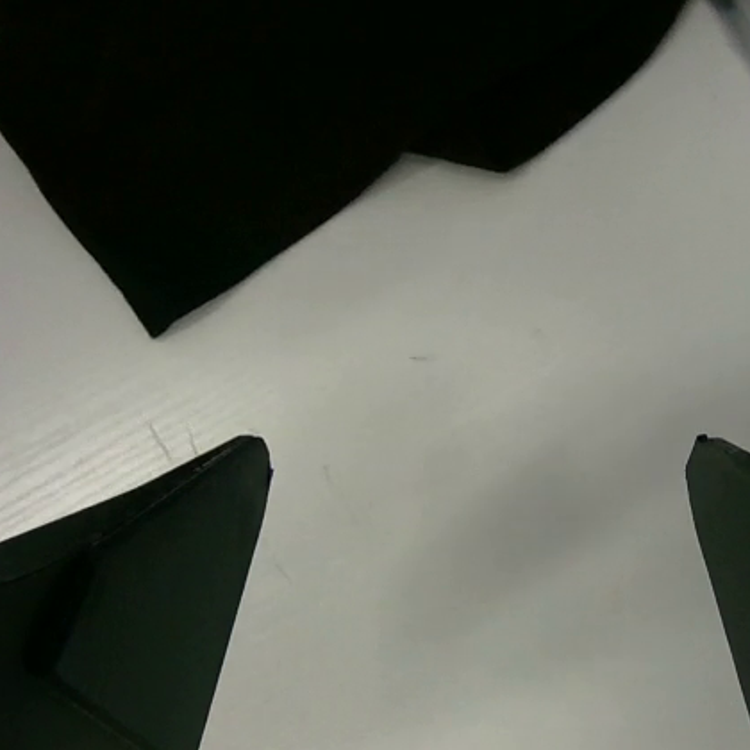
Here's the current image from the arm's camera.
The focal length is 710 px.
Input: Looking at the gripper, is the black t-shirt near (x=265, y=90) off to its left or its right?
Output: Left, I think.
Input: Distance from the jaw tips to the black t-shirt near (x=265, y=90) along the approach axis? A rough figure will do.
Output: About 170 mm, forward only.
